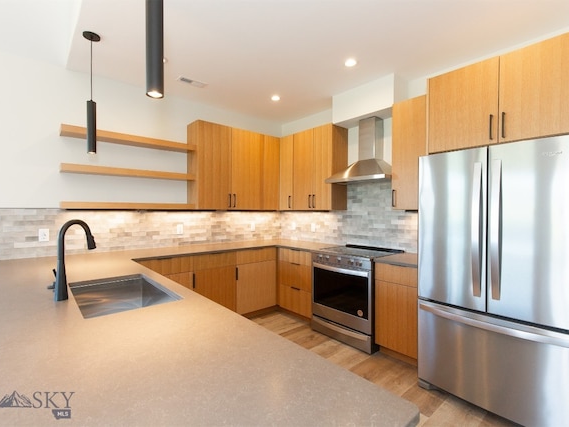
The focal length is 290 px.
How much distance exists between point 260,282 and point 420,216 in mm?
2051

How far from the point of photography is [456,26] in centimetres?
220

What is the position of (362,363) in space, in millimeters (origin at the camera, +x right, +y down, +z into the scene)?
(690, 1336, 2620)

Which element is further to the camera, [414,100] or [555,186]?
[414,100]

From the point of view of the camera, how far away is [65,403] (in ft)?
2.00

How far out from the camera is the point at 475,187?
1980 millimetres

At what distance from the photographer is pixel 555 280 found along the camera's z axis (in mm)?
1706

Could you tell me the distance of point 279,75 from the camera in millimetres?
2913

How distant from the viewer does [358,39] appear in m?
2.32

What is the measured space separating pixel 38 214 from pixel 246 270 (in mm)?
2105

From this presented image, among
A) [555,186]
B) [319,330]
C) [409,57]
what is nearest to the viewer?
[555,186]

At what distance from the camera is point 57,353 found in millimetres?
827

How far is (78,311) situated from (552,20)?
3.42 meters

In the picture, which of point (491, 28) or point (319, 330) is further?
point (319, 330)

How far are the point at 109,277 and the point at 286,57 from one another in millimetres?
2243

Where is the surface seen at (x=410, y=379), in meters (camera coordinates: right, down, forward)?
(1.01, 1.34, 2.39)

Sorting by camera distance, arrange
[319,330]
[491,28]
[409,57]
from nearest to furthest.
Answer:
[491,28]
[409,57]
[319,330]

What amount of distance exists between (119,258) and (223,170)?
1566 millimetres

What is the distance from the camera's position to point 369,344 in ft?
9.02

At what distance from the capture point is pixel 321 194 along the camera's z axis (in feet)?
11.8

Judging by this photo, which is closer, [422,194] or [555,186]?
[555,186]

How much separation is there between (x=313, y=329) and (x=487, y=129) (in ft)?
8.16

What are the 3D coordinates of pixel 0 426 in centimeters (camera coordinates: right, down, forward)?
(-55, 41, 54)
